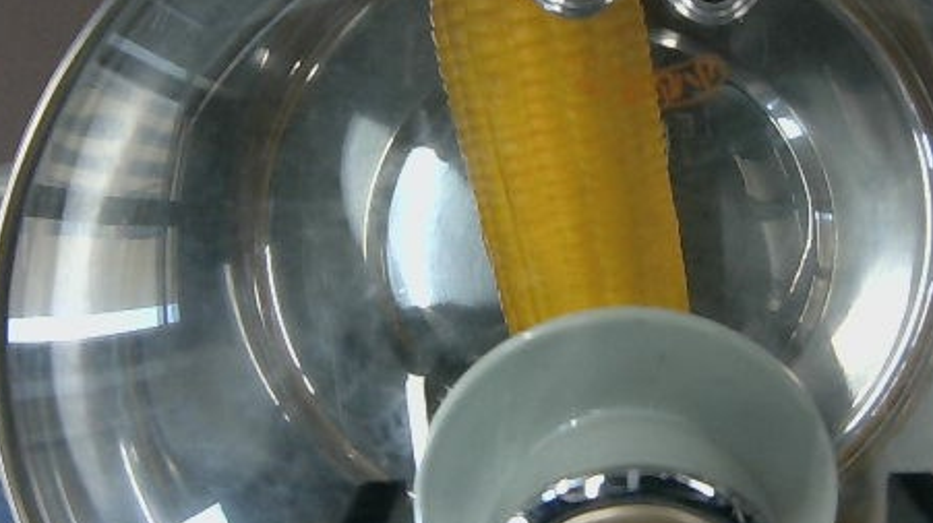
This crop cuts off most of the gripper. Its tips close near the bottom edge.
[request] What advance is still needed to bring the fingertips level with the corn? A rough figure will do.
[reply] 6 centimetres
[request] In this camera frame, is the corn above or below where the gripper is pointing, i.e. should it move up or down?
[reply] up
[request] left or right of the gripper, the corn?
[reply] left
